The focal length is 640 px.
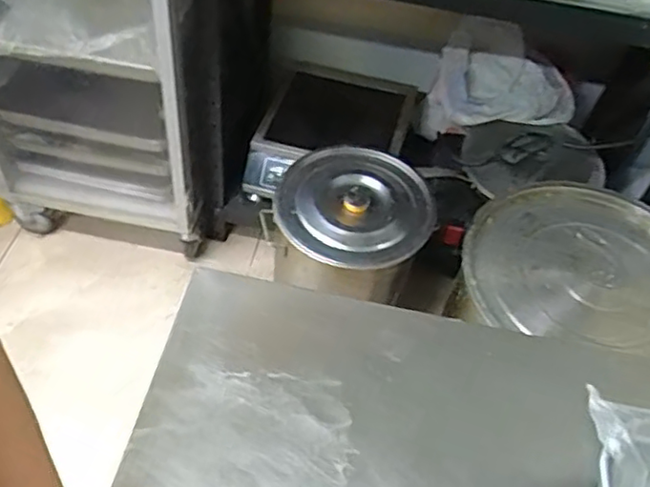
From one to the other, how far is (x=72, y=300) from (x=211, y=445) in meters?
1.243

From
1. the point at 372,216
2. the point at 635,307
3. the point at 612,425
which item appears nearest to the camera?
the point at 612,425

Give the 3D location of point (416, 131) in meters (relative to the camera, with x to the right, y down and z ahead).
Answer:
(0.245, -0.302, 1.743)

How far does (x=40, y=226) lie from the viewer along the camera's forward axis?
1671mm

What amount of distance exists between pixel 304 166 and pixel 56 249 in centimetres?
77.2

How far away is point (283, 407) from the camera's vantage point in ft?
1.671

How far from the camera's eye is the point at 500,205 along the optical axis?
4.151 feet

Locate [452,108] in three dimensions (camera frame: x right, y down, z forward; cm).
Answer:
(31.8, -33.8, 162.1)

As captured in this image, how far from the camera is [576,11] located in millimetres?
1074

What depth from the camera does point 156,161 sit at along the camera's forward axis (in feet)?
4.665

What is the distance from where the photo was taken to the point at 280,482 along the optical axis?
1.537ft

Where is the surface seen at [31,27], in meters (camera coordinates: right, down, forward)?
(-0.575, -0.424, 1.252)

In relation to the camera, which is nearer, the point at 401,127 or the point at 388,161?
the point at 388,161

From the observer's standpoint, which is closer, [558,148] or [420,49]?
[558,148]

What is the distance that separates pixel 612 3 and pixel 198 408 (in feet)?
3.027

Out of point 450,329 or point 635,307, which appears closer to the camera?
point 450,329

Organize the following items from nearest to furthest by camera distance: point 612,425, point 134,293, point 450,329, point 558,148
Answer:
point 612,425
point 450,329
point 558,148
point 134,293

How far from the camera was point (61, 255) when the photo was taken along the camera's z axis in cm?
167.3

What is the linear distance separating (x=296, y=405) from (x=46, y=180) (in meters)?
1.229

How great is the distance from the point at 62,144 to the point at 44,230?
1.129ft

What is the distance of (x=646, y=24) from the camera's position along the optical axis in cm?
106.1

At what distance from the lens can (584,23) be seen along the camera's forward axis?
1105 millimetres

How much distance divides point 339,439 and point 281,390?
62 millimetres
